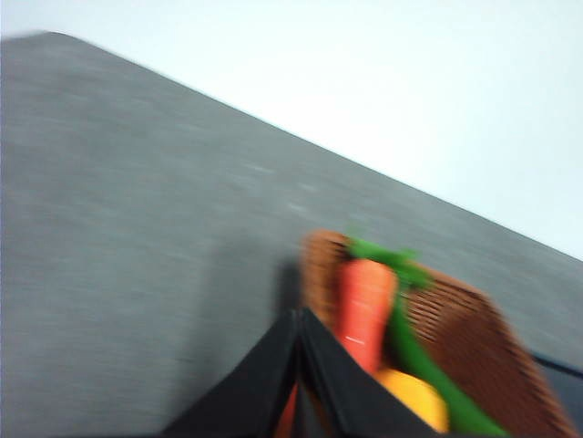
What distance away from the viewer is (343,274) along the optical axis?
0.325 metres

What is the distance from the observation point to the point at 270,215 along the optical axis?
473mm

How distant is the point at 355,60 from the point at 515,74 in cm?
27.7

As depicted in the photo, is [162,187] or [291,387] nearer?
[291,387]

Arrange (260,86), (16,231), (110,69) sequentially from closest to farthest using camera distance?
(16,231), (110,69), (260,86)

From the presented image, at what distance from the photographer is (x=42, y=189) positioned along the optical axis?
33.6 centimetres

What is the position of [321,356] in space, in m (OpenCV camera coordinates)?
(0.004, 0.031, 0.094)

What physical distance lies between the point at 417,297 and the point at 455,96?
18.94 inches

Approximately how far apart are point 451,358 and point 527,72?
0.567m

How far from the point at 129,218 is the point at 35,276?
100 mm

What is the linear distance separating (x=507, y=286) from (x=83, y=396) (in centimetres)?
58.3

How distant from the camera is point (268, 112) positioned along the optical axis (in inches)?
28.68

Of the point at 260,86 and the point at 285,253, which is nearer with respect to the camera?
the point at 285,253

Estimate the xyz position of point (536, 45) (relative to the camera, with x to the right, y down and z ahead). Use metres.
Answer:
(0.389, -0.288, 0.692)

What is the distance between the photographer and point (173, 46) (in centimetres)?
66.5

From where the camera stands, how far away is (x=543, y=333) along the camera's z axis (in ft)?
1.770

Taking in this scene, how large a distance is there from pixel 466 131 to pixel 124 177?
60.5 centimetres

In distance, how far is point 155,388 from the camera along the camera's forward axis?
240 mm

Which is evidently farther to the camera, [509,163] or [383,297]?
[509,163]

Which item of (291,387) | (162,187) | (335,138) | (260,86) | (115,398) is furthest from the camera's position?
(335,138)

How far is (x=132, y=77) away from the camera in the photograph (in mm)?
652

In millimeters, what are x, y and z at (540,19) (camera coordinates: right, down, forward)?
(385, -323, 673)

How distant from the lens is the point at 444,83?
0.715m
